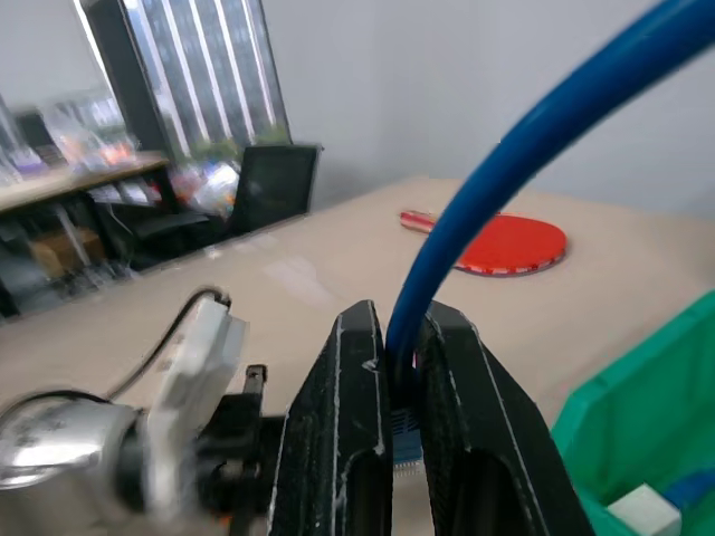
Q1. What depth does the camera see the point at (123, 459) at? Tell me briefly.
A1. The camera is separated from the point at (123, 459) by 19.4 centimetres.

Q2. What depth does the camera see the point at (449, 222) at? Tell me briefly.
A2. The camera is separated from the point at (449, 222) by 6.1 centimetres.

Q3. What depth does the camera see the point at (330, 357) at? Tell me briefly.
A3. The camera is separated from the point at (330, 357) by 7.2 centimetres.

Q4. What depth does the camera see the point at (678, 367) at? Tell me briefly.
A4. The camera is separated from the point at (678, 367) by 24.3 centimetres.

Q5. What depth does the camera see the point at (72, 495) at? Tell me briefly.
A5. The camera is separated from the point at (72, 495) by 18.8 centimetres.

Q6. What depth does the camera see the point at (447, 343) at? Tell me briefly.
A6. The camera is separated from the point at (447, 343) by 7.3 centimetres.

